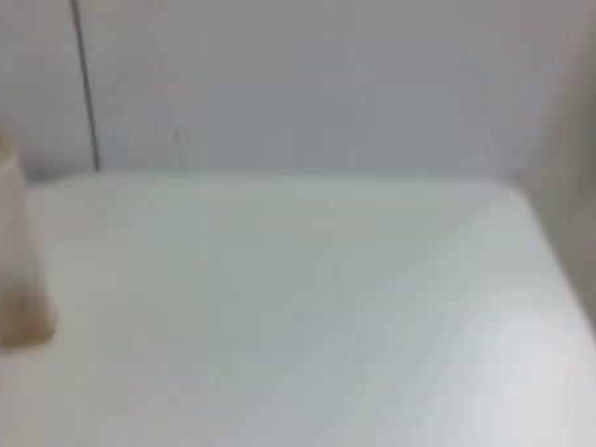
Looking at this photo, what's the depth of the spot at pixel 137,286, in centimeters?
Answer:
Looks like 57.3 centimetres.
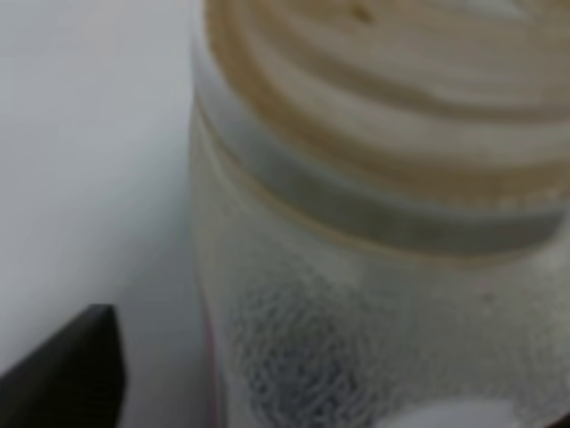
Looking at this photo, what's the depth of the spot at pixel 149,157, in centimeters?
Answer:
Looks like 19.8 centimetres.
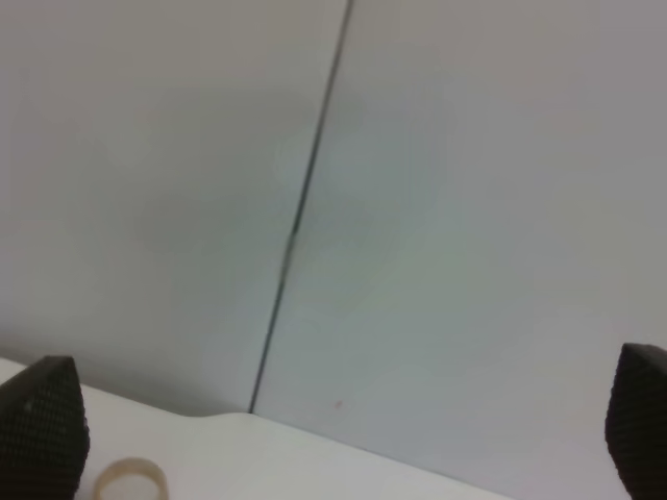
Looking at this photo, what's the depth of the spot at pixel 249,429, in centimeters?
Answer:
Looks like 54.4 centimetres.
